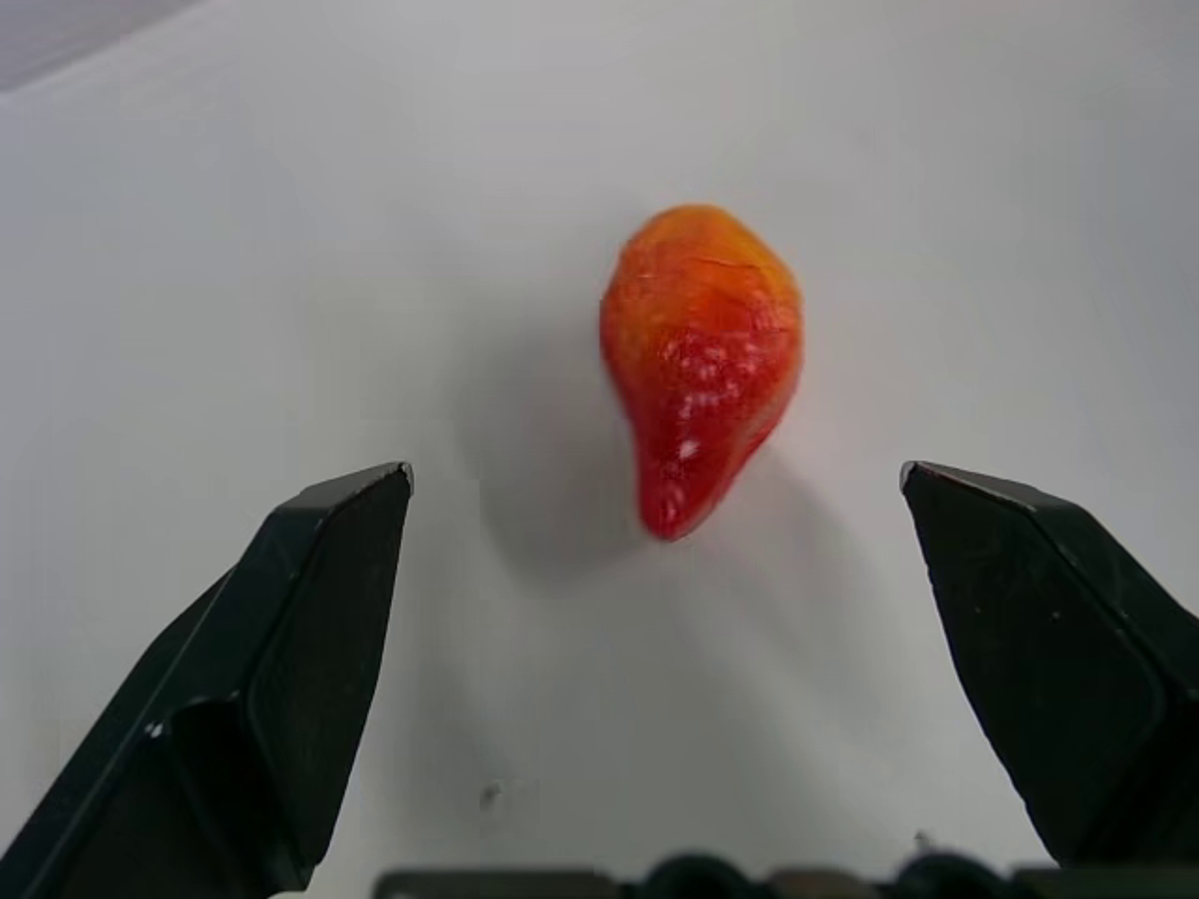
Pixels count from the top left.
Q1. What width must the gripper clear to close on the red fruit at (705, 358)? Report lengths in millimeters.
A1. The red fruit at (705, 358): about 40 millimeters.

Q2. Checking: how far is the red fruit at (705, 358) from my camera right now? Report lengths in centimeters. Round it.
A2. Close to 15 centimeters.

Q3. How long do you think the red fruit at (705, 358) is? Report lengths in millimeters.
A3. It's 61 millimeters long.

